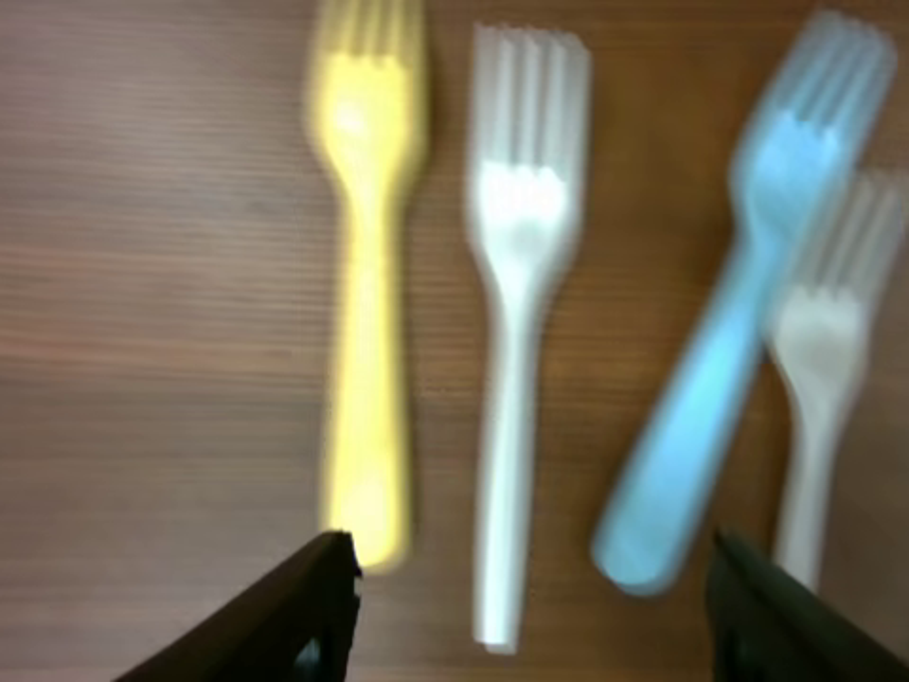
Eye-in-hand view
Operator: Cropping steadily from the left border, which object starts losing pixels first: the yellow plastic fork seen at <368, 50> or the white plastic fork seen at <531, 63>? Answer in JSON.
Robot: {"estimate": "the yellow plastic fork"}
Operator: From the camera's view, would pushing the yellow plastic fork seen at <368, 50> on its left side make it slide toward the white plastic fork seen at <531, 63>? Answer in JSON.
Robot: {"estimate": "yes"}
